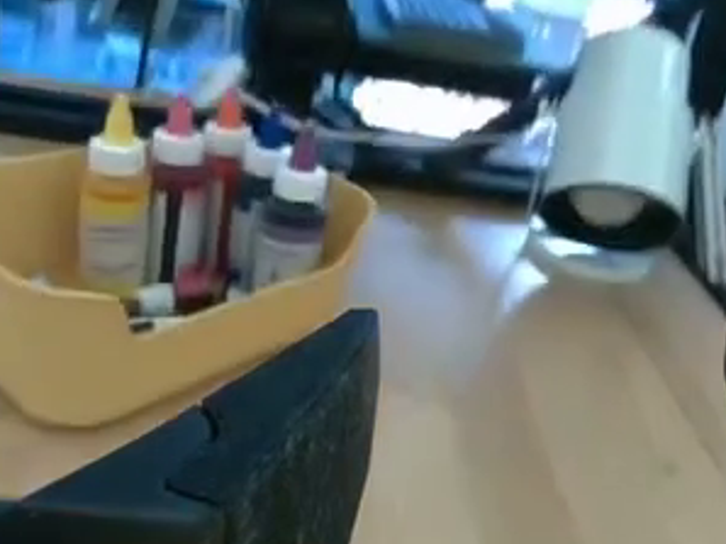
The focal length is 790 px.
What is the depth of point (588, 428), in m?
0.43
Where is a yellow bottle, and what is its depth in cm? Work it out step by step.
Position in the image: (113, 206)
Edges: (82, 193), (150, 196)
Size in pixels = sqrt((150 - 82)^2 + (196 - 193)^2) = 68 px
Real size: about 3.3 cm
Distance = focal length * real size / size in pixels = 790 * 3.3 / 68 = 38.3 cm
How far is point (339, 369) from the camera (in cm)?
8.5
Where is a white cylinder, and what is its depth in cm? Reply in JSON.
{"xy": [615, 184], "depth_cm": 53.5}
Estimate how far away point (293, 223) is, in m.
0.42
